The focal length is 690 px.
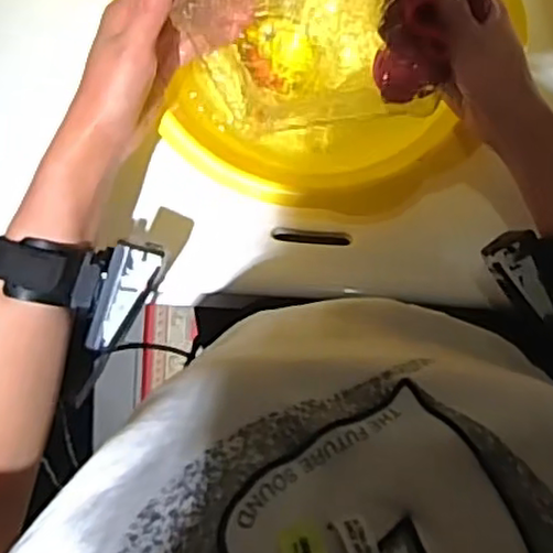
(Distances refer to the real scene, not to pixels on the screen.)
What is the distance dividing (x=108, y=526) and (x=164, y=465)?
0.089ft

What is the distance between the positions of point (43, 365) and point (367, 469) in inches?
8.98

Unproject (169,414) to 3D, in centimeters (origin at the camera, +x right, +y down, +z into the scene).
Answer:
(-4.1, 5.4, 30.8)

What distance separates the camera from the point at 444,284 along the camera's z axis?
59.0cm

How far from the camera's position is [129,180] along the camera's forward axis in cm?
55.9

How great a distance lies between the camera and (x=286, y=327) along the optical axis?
0.39 meters

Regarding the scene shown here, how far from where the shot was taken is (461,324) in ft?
1.32

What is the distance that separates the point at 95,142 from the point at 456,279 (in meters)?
0.32

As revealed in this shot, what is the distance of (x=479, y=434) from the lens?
0.978 ft

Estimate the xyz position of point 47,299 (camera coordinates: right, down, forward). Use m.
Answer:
(-0.130, 0.009, 0.439)

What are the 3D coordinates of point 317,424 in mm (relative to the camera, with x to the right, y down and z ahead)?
(20, 60, 305)

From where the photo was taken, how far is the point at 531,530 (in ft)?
0.88

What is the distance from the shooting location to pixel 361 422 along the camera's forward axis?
1.018 feet

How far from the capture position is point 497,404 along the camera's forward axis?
0.31 meters

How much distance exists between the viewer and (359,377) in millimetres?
328
